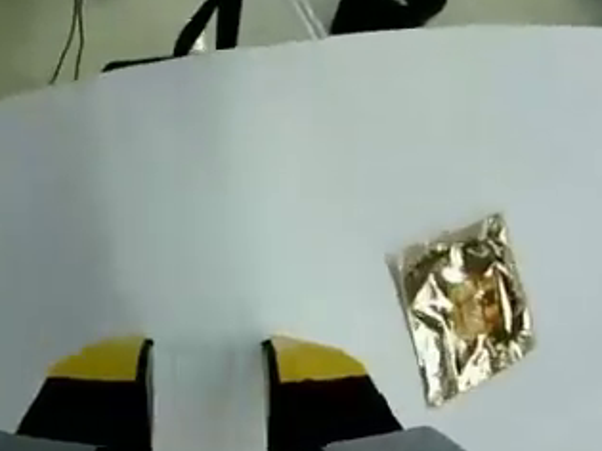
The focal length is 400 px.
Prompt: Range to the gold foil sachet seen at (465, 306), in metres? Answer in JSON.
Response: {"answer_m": 0.160}

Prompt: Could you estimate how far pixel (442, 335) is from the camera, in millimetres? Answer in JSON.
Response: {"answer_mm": 154}

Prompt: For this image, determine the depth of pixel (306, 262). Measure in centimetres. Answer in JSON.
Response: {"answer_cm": 14.7}

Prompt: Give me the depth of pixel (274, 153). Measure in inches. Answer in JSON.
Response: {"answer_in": 6.1}

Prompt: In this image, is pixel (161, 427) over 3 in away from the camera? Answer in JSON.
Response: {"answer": true}

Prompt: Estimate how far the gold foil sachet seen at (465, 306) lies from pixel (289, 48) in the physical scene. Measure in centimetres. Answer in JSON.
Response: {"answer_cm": 13.6}

